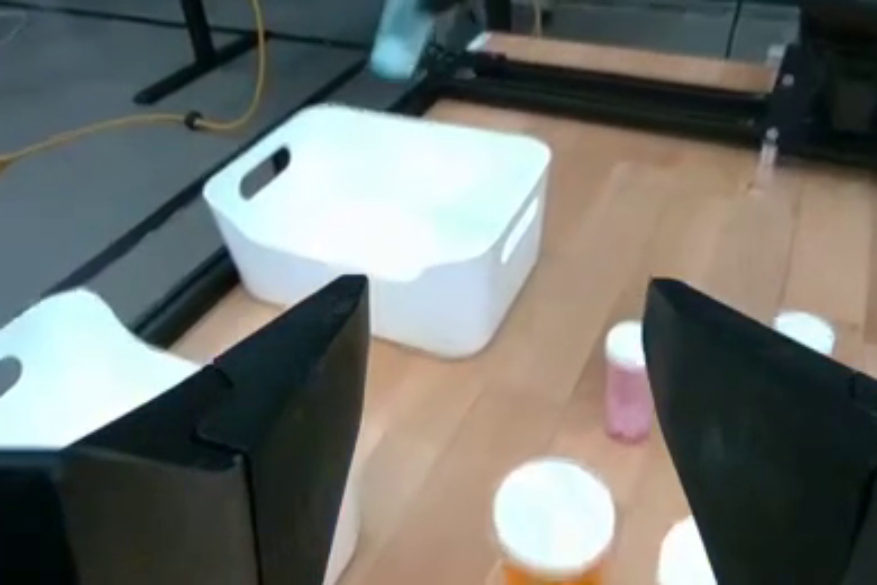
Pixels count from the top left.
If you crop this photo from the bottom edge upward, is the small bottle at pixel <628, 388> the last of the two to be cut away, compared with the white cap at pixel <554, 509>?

yes

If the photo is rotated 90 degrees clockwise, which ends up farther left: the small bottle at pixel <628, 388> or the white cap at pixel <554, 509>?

the white cap

